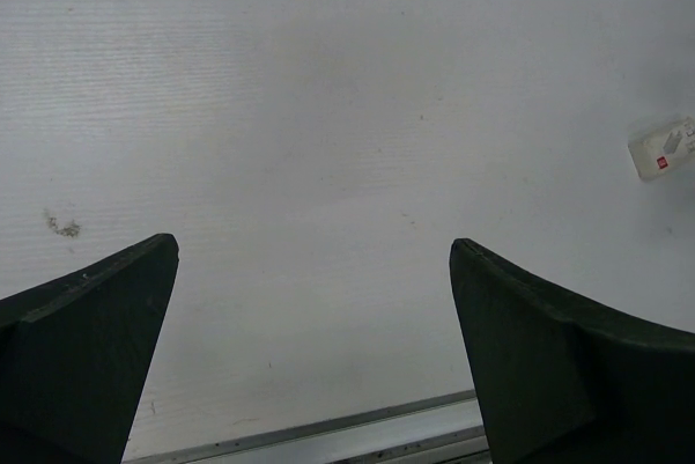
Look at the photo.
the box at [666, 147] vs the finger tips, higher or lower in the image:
higher
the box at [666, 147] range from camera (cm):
35.0
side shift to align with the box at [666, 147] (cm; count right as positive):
27.1
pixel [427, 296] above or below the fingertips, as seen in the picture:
below
